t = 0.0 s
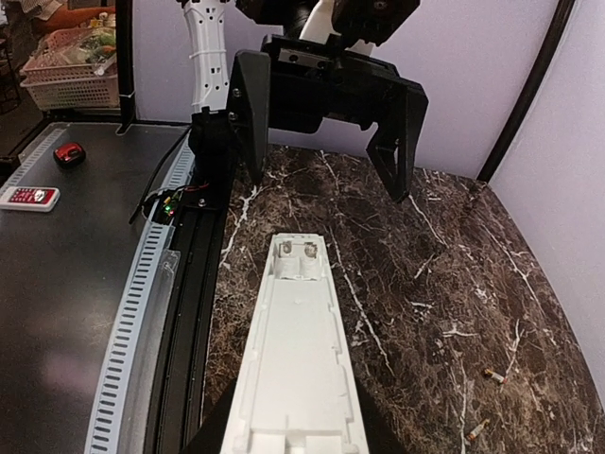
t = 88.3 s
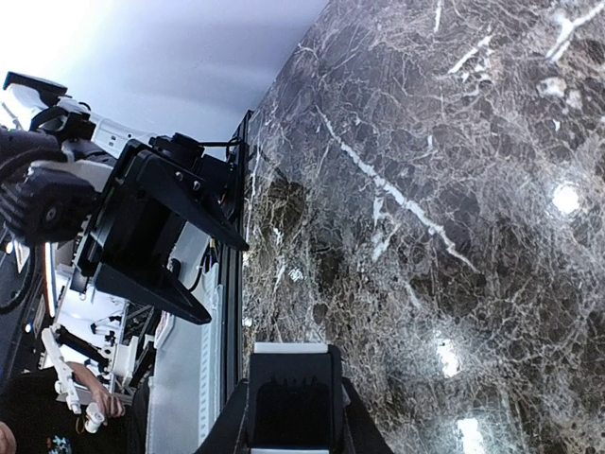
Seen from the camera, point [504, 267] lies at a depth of 118 mm.
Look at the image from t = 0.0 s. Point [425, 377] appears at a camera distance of 388 mm.
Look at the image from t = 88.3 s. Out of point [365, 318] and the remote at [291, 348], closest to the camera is the remote at [291, 348].
